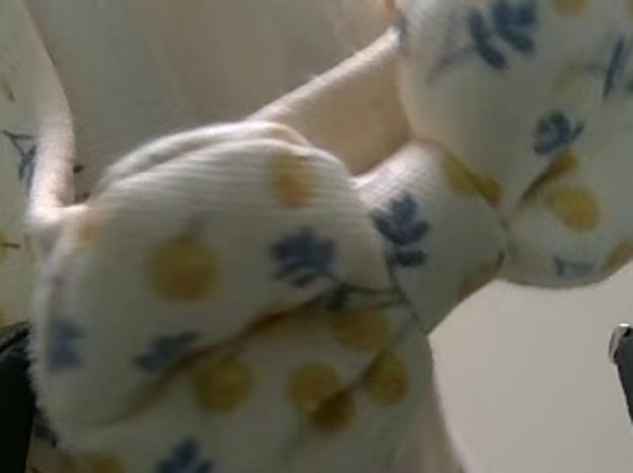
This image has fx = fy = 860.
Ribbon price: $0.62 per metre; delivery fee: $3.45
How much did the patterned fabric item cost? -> Can't tell from the photo
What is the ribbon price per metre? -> $0.62 per metre
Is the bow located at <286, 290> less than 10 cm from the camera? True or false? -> true
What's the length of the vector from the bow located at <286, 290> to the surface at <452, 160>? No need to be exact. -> 2 cm or so.
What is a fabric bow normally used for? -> It is normally used as a decoration on things like clothes, hair accessories or gifts.
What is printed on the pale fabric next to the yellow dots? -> Blue leafy sprigs
